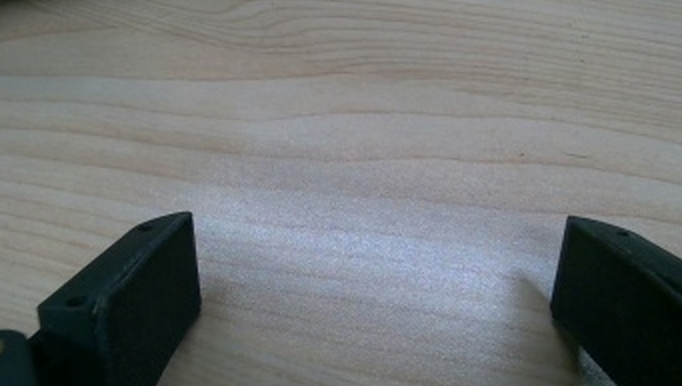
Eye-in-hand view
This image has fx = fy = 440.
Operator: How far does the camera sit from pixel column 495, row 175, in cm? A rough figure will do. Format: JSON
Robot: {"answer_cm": 12}
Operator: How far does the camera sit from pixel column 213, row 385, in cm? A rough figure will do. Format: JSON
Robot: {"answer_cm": 9}
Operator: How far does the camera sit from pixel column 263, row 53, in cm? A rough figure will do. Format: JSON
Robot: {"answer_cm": 14}
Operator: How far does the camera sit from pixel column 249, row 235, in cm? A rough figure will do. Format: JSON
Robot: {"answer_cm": 11}
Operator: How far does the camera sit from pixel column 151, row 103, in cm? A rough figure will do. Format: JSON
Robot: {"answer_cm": 13}
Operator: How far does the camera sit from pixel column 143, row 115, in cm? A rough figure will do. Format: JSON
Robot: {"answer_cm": 13}
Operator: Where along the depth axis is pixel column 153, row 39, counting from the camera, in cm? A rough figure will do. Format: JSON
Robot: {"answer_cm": 14}
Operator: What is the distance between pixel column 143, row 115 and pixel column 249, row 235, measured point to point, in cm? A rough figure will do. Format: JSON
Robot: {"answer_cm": 5}
